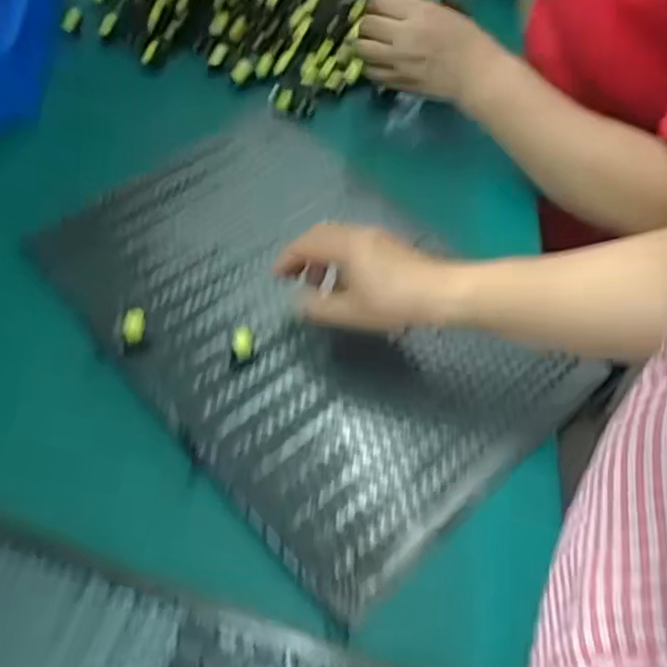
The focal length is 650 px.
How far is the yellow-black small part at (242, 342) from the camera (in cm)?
49.0
